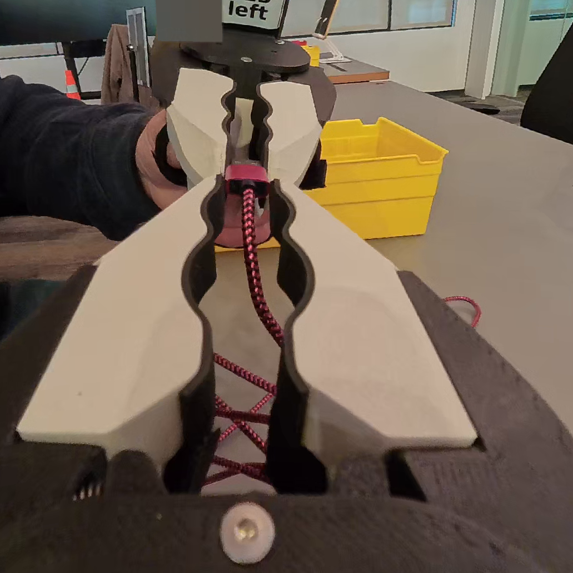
(1) Which is at a greater distance from the camera, the spot at <330, 299> or the spot at <261, 200>?
Solution: The spot at <261, 200>
(2) I'm trying to figure out if the spot at <150, 565> or the spot at <430, 119> is closer to the camera. Which?
Solution: The spot at <150, 565>
(3) Let me know whether the spot at <123, 368> is farther from the camera than 10 centimeters.
Solution: No
